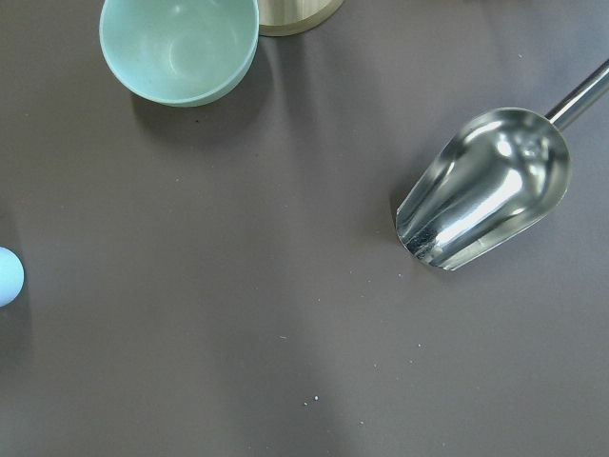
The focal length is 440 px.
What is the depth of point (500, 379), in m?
0.380
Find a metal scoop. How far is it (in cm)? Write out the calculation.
Pixel: (501, 173)
Edges: (483, 114), (543, 216)
Span in the image = sqrt((543 - 483)^2 + (216 - 114)^2) = 118 px
Real span: about 9.5 cm
Distance from the camera = focal length * real span / span in the image = 440 * 9.5 / 118 = 35.4 cm
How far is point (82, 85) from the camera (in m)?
0.424
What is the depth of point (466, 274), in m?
0.387
